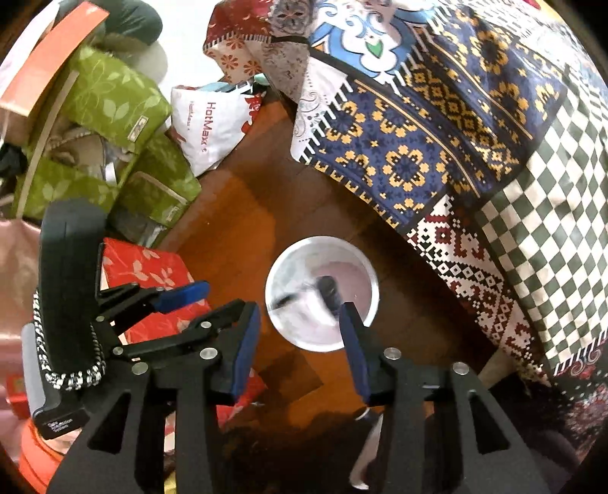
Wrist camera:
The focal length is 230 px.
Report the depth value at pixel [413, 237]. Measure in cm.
21.3 centimeters

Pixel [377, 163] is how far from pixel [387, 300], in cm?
38.4 centimeters

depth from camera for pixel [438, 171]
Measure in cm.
17.1 centimeters

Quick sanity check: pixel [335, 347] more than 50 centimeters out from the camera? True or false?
False

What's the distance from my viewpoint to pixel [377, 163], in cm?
19.4 centimeters

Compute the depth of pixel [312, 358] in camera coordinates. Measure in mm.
534 millimeters

